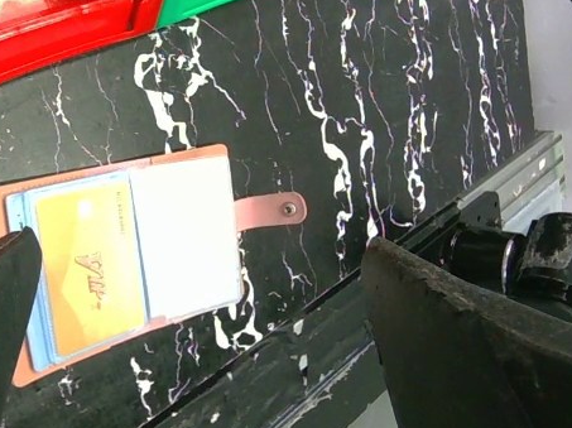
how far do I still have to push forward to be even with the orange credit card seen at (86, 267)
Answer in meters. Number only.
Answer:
0.068
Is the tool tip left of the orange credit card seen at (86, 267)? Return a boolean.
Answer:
false
